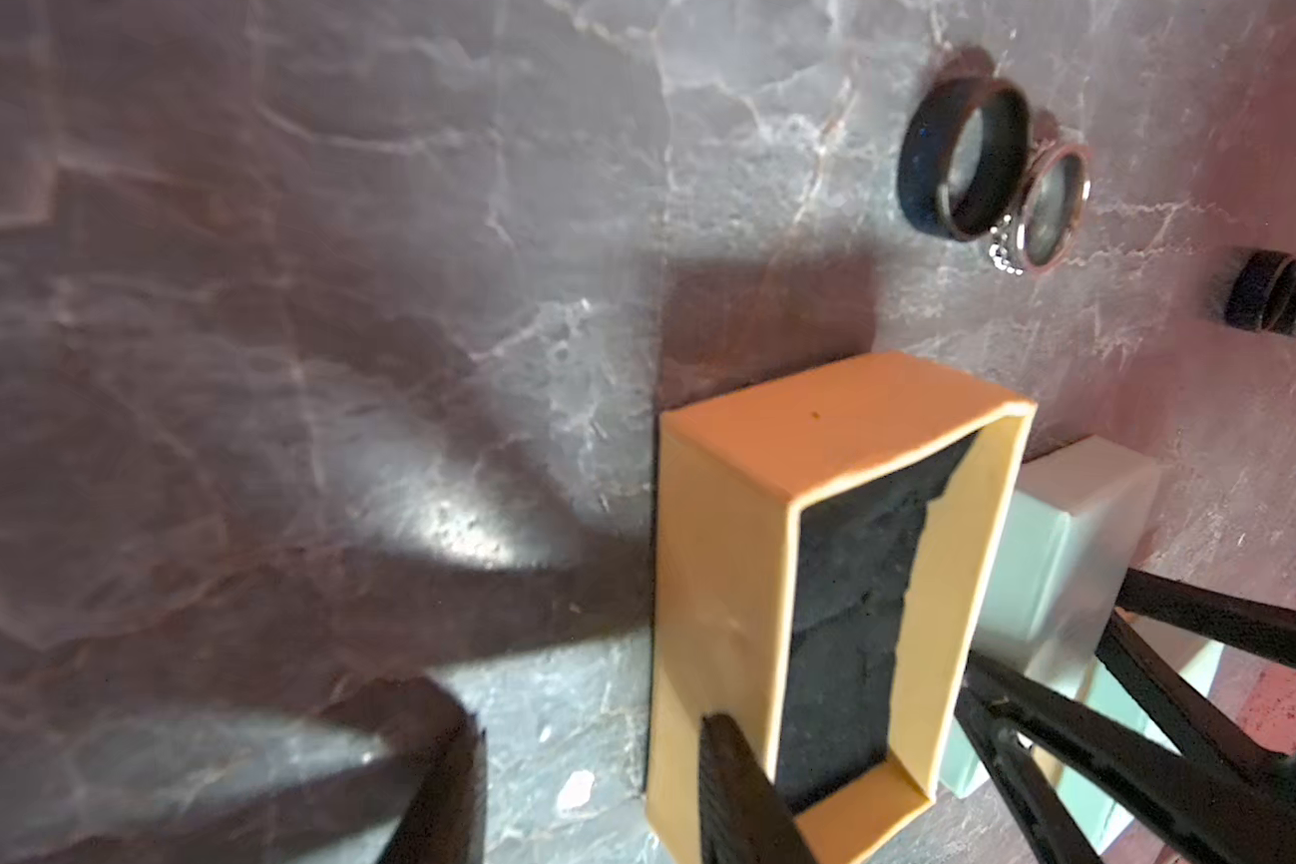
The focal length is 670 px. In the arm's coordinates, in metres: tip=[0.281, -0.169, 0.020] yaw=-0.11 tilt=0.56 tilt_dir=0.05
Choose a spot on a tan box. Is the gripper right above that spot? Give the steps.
Tan box: pixel (770, 448)
Going straight down, the gripper lands at: (560, 703)
Gap right in the image: about 0.023 m
Gap up in the image: about 0.043 m
Image right, in the arm's axes = (cos(yaw), sin(yaw)) = (cos(-0.11), sin(-0.11)) = (0.994, -0.110)
Image up, in the arm's axes = (-sin(yaw), cos(yaw)) = (0.110, 0.994)
Move = gap right * image right + gap up * image up = 0.023 * (0.994, -0.110) + 0.043 * (0.110, 0.994) = (0.028, 0.040) m
Target = tip + move = (0.281, -0.169) + (0.028, 0.040) = (0.309, -0.129) m
Length of the move = sqrt(0.028^2 + 0.040^2) = 0.049 m
Lined up (within 0.02 m)? 0.049 >= 0.02, so no
